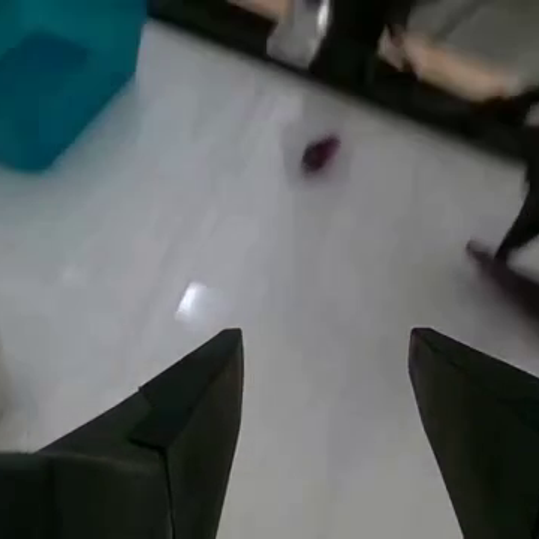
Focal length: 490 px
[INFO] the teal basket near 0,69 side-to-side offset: 257 millimetres to the left
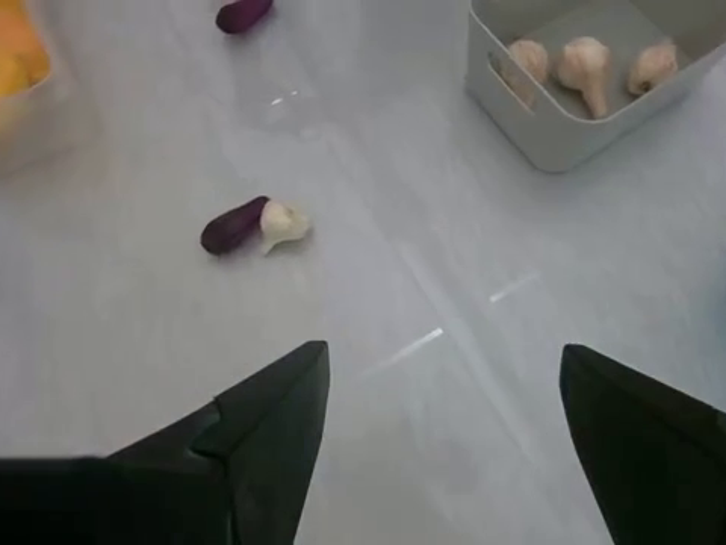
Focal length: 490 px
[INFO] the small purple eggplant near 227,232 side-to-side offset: 136 millimetres to the left
